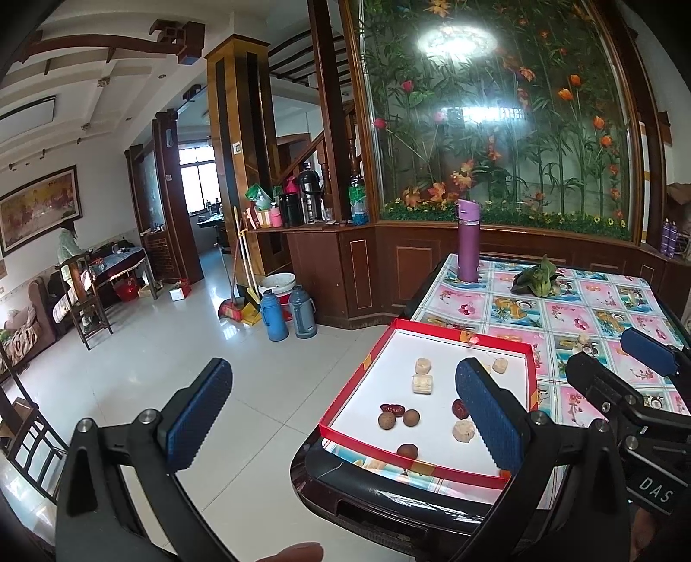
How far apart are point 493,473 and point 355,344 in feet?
4.993

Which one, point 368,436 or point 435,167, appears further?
point 435,167

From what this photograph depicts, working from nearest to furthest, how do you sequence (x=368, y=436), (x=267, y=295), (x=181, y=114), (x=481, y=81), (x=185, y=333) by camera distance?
(x=368, y=436)
(x=481, y=81)
(x=267, y=295)
(x=185, y=333)
(x=181, y=114)

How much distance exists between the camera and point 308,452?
0.280 m

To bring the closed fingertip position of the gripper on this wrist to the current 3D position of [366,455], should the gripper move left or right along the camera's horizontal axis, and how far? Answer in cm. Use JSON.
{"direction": "right", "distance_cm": 2.8}

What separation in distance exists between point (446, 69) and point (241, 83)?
1576 mm

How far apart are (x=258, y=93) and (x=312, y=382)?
90.57 inches

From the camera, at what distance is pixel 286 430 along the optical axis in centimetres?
111.6

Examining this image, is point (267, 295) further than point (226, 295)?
No

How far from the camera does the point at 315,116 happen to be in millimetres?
4576

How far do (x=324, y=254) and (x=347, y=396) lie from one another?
55.59 inches

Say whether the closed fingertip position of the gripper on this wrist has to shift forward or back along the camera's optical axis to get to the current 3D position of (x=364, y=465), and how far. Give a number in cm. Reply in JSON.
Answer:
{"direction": "forward", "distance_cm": 12.4}

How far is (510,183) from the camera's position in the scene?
1206 millimetres

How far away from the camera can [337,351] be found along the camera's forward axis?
1673 millimetres

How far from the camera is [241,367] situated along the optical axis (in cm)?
158.6

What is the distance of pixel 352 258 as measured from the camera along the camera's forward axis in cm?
169.2

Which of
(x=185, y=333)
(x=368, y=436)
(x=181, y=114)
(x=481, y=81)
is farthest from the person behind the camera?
(x=181, y=114)

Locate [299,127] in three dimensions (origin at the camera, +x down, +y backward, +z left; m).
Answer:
(-3.311, -4.852, 0.919)

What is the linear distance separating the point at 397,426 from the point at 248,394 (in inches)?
51.24

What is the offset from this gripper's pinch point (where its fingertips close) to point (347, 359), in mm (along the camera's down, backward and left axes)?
(421, -1454, -27)

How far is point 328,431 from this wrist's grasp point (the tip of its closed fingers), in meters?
0.200

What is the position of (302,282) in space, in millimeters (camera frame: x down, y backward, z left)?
(-18, -1911, 290)

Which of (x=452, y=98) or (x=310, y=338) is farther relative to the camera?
(x=310, y=338)

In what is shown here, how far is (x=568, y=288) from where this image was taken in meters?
0.539

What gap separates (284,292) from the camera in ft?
6.236

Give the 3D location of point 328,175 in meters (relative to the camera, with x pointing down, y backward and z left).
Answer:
(-0.744, -1.698, 0.099)

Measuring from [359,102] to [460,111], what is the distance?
607 millimetres
